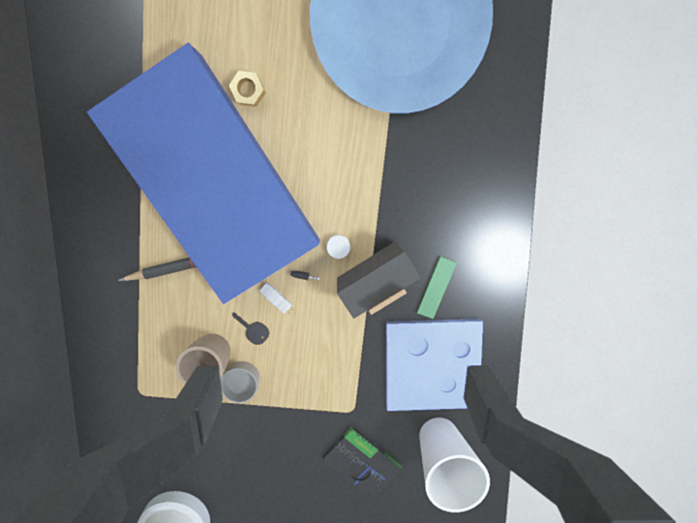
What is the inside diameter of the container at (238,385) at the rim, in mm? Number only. 42
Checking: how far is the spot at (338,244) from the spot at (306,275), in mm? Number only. 54
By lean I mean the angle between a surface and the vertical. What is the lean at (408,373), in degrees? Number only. 90
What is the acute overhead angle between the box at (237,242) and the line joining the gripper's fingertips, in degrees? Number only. 58
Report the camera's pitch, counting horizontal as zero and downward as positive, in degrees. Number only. 79
